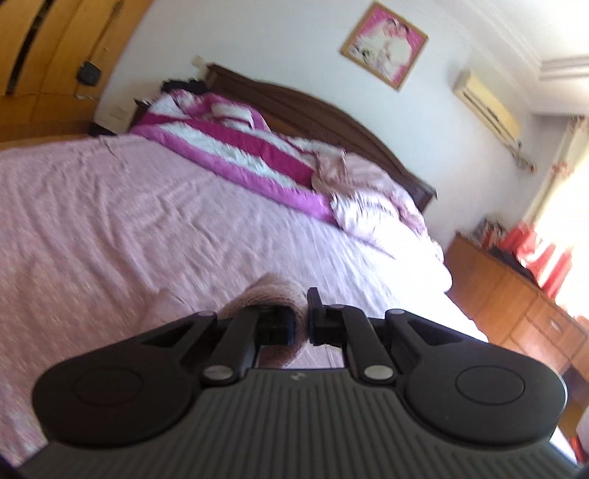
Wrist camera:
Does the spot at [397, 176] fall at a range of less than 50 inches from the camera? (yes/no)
No
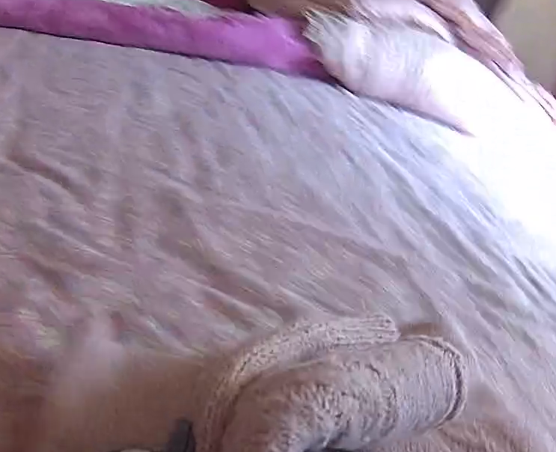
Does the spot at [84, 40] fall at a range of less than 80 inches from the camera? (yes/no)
Yes
